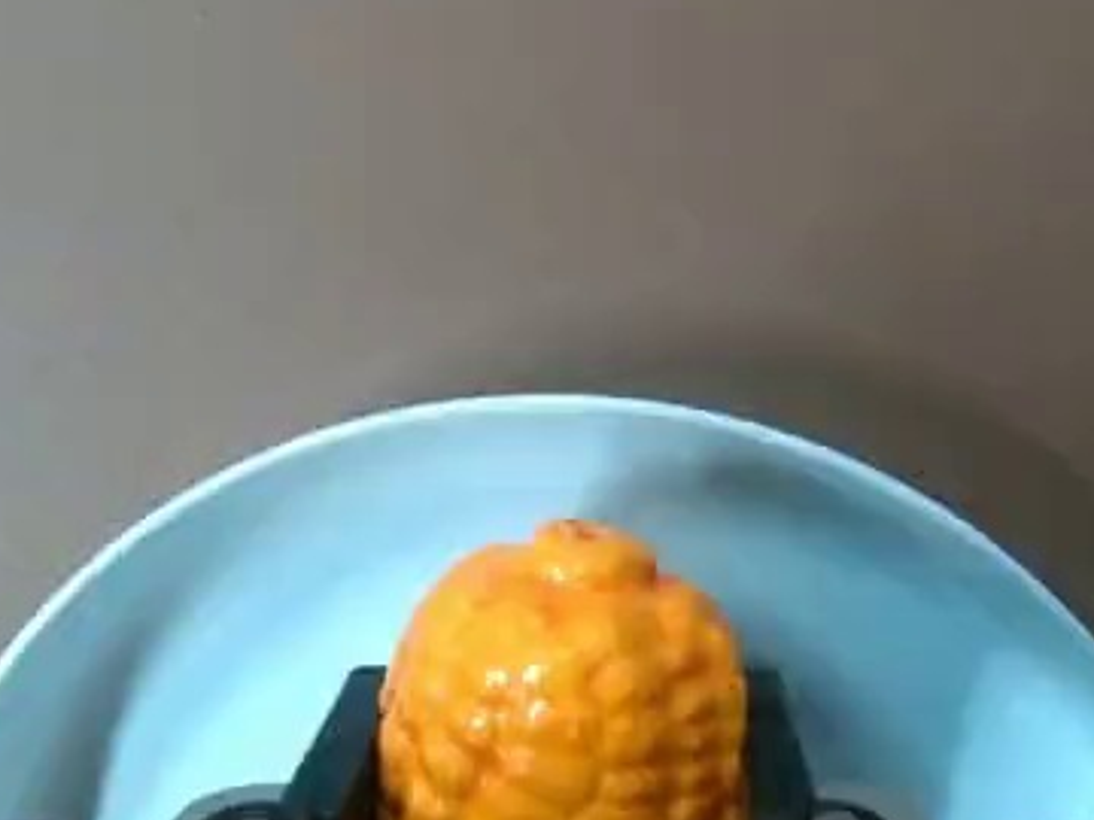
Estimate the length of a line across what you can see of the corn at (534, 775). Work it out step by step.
True size ≈ 3.8 cm
Edges: (381, 775), (739, 775)
Size in pixels = 739 - 381 = 358 px
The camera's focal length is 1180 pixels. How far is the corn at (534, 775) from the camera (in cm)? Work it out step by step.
Distance = focal length * true size / size in pixels = 1180 * 3.8 / 358 = 12.5 cm
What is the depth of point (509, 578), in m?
0.13
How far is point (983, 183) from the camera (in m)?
0.16
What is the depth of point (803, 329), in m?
0.17
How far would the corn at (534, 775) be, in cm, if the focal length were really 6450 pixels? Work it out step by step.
Distance = focal length * true size / size in pixels = 6450 * 3.8 / 358 = 68.5 cm
